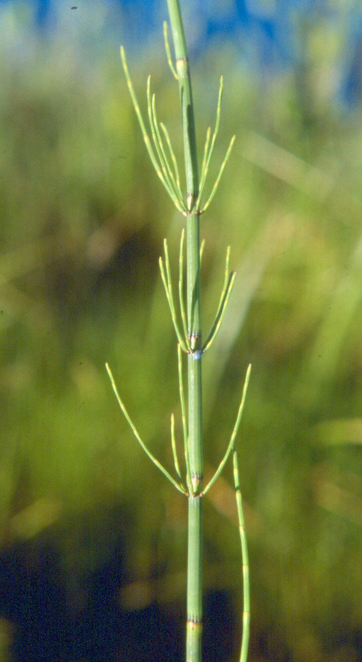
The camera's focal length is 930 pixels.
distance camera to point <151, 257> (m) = 0.352
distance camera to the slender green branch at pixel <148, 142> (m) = 0.272
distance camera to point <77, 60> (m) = 0.343
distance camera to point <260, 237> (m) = 0.358
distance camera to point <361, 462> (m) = 0.363
